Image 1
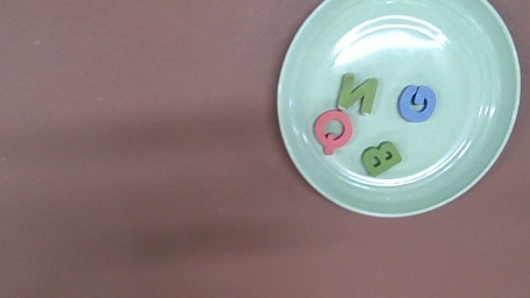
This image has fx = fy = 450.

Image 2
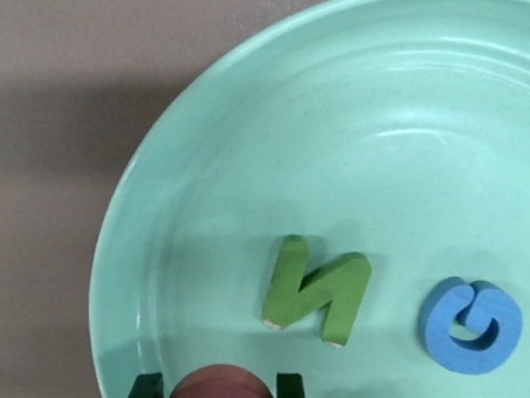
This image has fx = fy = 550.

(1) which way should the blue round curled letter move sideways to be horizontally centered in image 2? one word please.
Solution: left
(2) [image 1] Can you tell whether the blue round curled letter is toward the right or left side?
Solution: right
